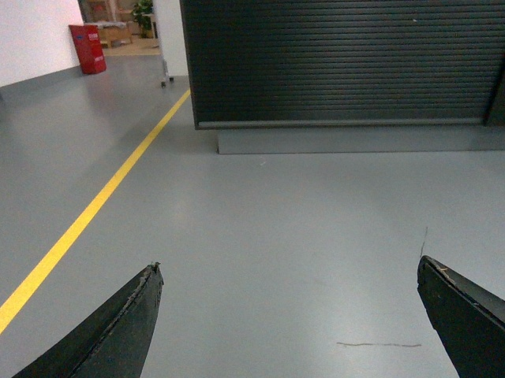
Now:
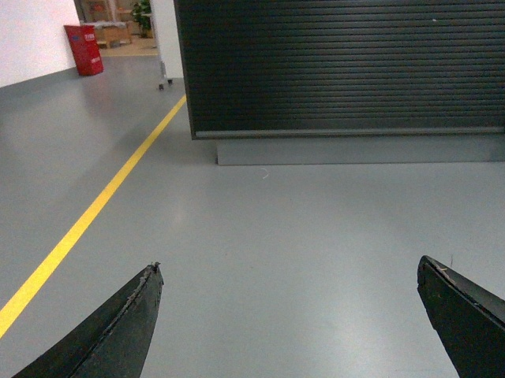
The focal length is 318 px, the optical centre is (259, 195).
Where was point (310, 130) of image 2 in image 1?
[304, 120]
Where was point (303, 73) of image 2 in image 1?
[297, 68]
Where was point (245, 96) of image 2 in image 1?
[244, 89]
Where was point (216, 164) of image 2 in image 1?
[217, 153]
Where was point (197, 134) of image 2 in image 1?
[200, 124]
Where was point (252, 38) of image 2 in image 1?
[251, 36]
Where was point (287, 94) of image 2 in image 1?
[282, 88]
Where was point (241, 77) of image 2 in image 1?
[240, 72]
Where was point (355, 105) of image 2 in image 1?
[344, 98]
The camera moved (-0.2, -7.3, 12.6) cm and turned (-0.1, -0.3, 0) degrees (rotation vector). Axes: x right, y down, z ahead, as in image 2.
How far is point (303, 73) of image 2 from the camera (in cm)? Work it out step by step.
Match in image 1: (297, 68)
Lens distortion: small
With the camera's turn undone = (297, 68) rotated by (0.1, 0.3, 0) degrees = (299, 67)
Parallax in y = 67 − 73 = -6 px, too small to triangulate
Depth ≈ 123.3 cm
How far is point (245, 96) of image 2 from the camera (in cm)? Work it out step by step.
Match in image 1: (244, 89)
Lens distortion: small
With the camera's turn undone = (244, 89) rotated by (0.1, 0.3, 0) degrees = (246, 88)
Parallax in y = 88 − 96 = -8 px, too small to triangulate
Depth ≈ 128.1 cm
